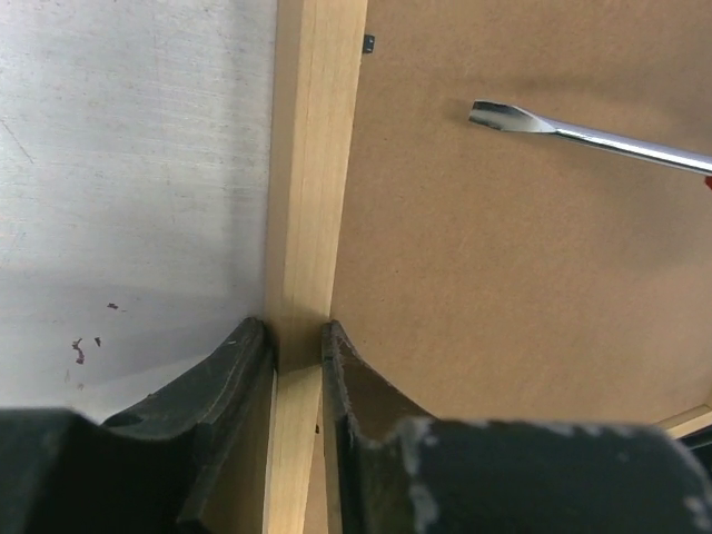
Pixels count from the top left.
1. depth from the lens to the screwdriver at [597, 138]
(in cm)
13.9
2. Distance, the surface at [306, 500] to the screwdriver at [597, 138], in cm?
15.3
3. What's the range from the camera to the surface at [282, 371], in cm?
14.2
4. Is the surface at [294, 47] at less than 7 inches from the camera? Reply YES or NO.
YES
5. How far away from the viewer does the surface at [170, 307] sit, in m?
0.131
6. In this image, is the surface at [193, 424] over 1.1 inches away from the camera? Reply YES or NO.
YES
